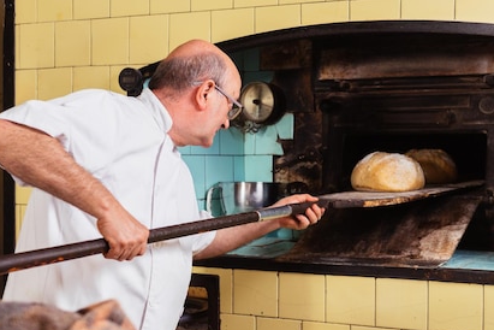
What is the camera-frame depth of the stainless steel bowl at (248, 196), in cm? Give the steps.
Edges: (204, 198), (282, 195)
Physical size across the view ≈ 29.5 cm
Size in the image = sqrt((282 - 204)^2 + (198 - 195)^2) = 78 px
Focal length ≈ 730 px
Depth = focal length * physical size / size in the image = 730 * 29.5 / 78 = 276.1 cm
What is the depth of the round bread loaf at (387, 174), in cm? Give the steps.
Edges: (350, 175), (424, 177)
Physical size across the view ≈ 25.9 cm
Size in the image = sqrt((424 - 350)^2 + (177 - 175)^2) = 74 px
Depth = focal length * physical size / size in the image = 730 * 25.9 / 74 = 255.5 cm
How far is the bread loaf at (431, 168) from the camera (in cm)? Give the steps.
Edges: (405, 152), (456, 180)
Physical size across the view ≈ 22.4 cm
Size in the image = sqrt((456 - 405)^2 + (180 - 152)^2) = 58 px
Depth = focal length * physical size / size in the image = 730 * 22.4 / 58 = 281.9 cm
